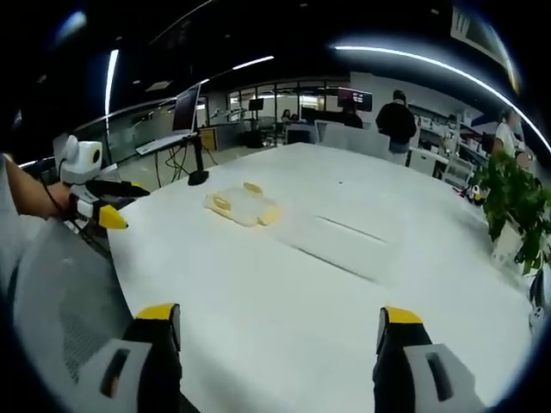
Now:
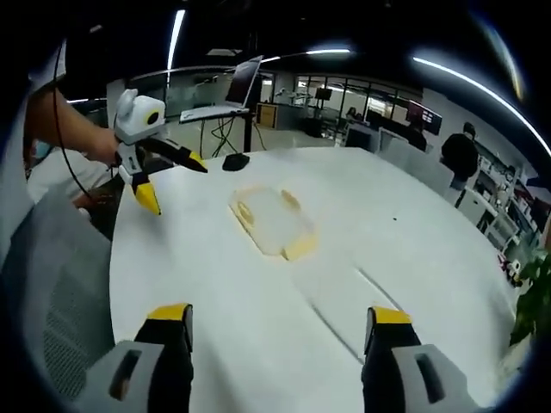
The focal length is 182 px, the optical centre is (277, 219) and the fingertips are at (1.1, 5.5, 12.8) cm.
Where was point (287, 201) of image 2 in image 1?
[251, 190]
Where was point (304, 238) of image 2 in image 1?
[271, 210]
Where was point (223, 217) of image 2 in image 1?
[201, 215]
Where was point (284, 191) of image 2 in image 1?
[246, 183]
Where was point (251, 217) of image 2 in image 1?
[228, 204]
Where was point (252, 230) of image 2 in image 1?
[230, 213]
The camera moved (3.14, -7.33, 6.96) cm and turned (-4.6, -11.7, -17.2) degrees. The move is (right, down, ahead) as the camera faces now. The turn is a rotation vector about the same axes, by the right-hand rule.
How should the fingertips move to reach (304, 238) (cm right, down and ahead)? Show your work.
In image 1: (271, 210)
Lens distortion: small
Without the rotation = (271, 210) rotated by (4.6, 11.7, 17.2) degrees = (313, 199)
Parallax in y = 199 - 238 = -39 px
Pixels from centre = 199 - 219 = -20 px
Depth = (focal length * move down - pixels from centre * move ahead) / parallax = (182 * (-7.33) - (-20) * 6.96) / (-39) = (-1334.06 - (-139.2)) / (-39) = -1194.86 / (-39) = 30.6 cm
Right of the camera = (x - centre x) * depth / focal length = (304 - 277) * 30.6 / 182 = 4.5 cm
Down from the camera = (y - centre y) * depth / focal length = (238 - 219) * 30.6 / 182 = 3.2 cm
Offset = (right, down, depth) - fingertips = (4.5, 3.2, 30.6) - (1.1, 5.5, 12.8) = (3.4, -2.3, 17.8) cm
Between the fingers? no
